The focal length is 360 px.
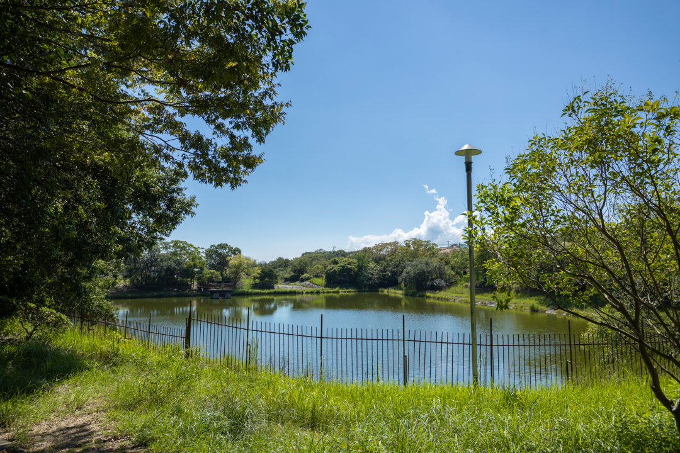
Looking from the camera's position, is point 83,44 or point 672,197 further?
point 83,44

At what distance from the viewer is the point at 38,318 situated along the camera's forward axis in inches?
347

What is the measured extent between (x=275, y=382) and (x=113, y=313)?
931 cm

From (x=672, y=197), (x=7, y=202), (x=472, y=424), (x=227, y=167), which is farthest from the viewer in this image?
(x=227, y=167)

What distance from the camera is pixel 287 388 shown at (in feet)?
17.3

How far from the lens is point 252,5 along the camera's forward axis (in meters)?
3.98

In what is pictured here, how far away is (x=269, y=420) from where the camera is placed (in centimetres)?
439

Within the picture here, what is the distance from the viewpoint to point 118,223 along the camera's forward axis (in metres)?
7.51

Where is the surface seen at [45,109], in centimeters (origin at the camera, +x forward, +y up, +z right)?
(429, 141, -354)

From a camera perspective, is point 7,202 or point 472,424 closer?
point 472,424

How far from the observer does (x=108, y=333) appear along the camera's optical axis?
10453mm

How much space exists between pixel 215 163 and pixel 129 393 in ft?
12.2

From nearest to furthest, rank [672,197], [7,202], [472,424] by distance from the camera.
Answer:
[672,197], [472,424], [7,202]

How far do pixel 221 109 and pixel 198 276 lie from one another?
4852 centimetres

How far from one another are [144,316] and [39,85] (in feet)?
82.3

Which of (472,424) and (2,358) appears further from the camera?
(2,358)

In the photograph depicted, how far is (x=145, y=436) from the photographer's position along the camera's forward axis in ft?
13.2

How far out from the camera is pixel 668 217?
10.5 ft

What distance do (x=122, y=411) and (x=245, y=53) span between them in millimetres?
4864

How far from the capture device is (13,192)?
14.0 ft

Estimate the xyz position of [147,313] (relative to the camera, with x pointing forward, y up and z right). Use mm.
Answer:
(28047, -6841, -15138)

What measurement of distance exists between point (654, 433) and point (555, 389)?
2641 millimetres

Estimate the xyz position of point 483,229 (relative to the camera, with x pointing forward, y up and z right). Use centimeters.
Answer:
(407, -3, 164)
